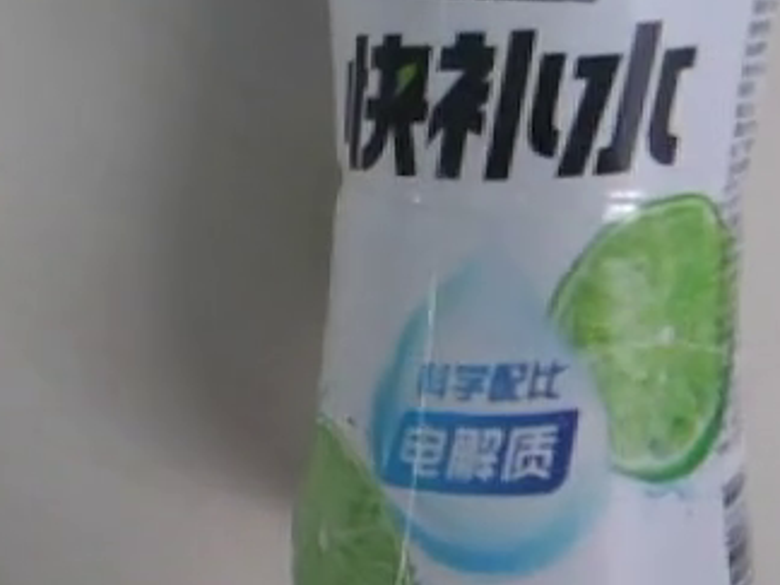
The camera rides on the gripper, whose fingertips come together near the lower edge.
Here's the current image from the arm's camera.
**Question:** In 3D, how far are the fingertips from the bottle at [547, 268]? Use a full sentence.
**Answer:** The bottle at [547, 268] is located 4.4 centimeters from the end effector's fingertips.

